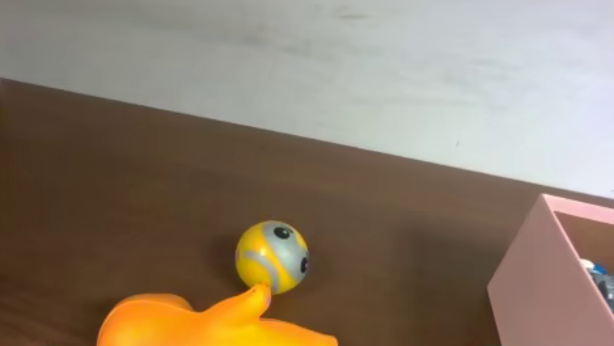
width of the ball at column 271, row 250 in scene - 0.05 m
